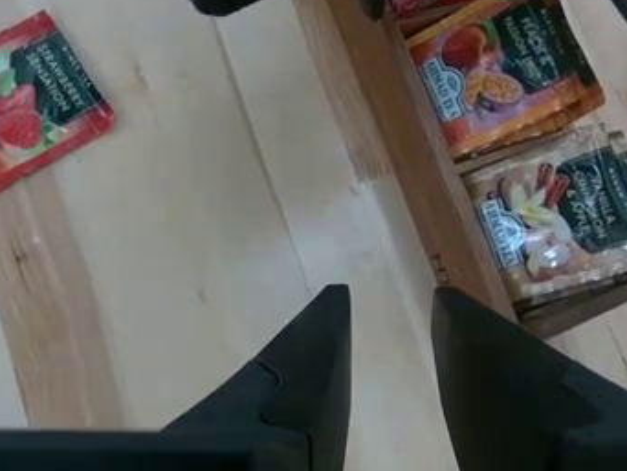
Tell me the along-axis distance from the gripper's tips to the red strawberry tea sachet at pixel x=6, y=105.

0.172 metres

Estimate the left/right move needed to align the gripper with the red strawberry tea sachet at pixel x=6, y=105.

0.161 metres to the left

